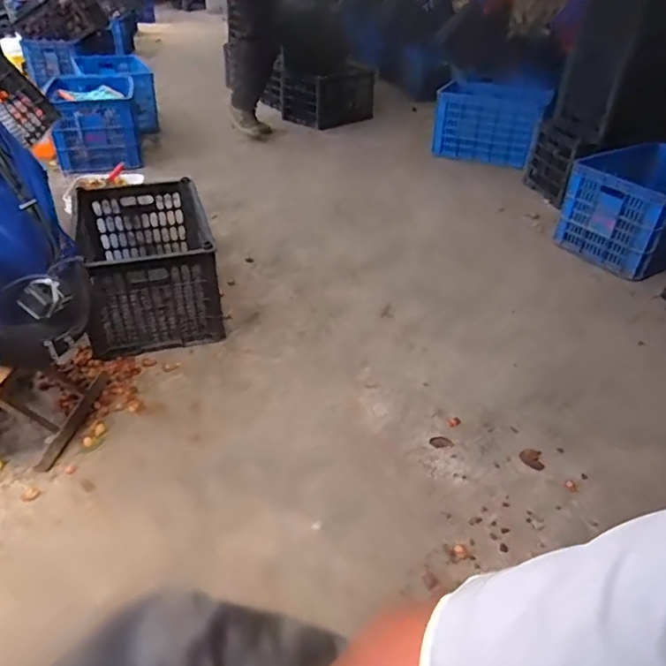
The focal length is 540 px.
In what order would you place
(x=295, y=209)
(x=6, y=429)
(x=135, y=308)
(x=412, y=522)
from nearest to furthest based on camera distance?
1. (x=412, y=522)
2. (x=6, y=429)
3. (x=135, y=308)
4. (x=295, y=209)

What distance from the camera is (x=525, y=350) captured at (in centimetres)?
159.6

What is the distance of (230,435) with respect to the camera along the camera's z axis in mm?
1237

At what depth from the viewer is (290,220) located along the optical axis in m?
2.136

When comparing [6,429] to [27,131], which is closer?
[6,429]

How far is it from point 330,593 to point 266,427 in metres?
0.430

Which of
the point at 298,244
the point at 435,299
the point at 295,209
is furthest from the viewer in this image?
the point at 295,209

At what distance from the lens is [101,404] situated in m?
1.322

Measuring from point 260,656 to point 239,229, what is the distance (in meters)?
1.786

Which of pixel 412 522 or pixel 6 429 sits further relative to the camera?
pixel 6 429

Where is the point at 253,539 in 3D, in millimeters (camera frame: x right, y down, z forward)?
(-149, 389, 1026)

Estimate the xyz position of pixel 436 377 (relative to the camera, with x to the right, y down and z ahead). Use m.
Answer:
(0.272, 0.117, 1.428)

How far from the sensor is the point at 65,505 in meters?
1.061

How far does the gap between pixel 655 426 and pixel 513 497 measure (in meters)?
0.498

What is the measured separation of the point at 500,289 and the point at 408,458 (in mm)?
868

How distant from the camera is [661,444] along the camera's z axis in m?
1.314

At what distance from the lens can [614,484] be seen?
1.176 m

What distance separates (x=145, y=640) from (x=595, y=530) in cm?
94.6

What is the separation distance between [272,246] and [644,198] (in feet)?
4.149

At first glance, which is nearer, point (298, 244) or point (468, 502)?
point (468, 502)

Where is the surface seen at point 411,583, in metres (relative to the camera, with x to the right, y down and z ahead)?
(0.137, 0.439, 0.953)

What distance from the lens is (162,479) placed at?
112.2 centimetres

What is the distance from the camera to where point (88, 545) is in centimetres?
98.8
